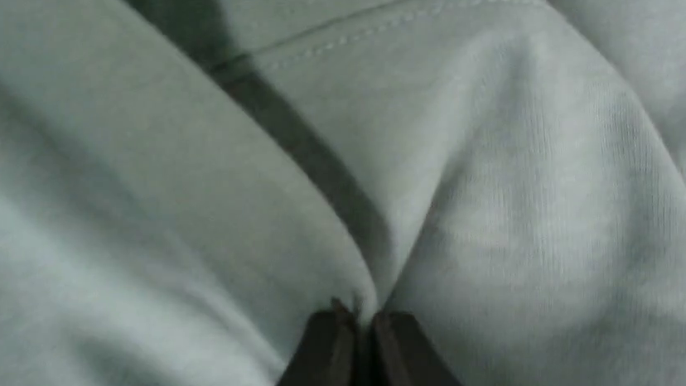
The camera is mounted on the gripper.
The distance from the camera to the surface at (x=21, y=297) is 128 millimetres.
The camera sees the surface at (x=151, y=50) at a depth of 118 millimetres.
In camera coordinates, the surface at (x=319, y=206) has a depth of 119 millimetres.
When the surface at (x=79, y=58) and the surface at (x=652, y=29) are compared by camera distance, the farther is the surface at (x=652, y=29).
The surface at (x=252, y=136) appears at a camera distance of 119 millimetres.
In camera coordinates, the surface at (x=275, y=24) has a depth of 122 millimetres.
